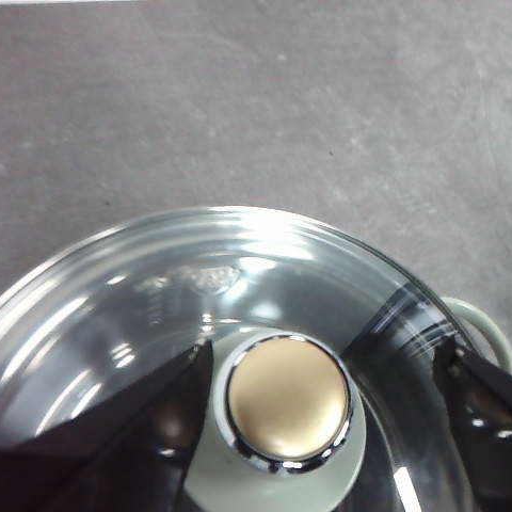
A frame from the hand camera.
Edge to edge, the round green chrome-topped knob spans 39 millimeters.
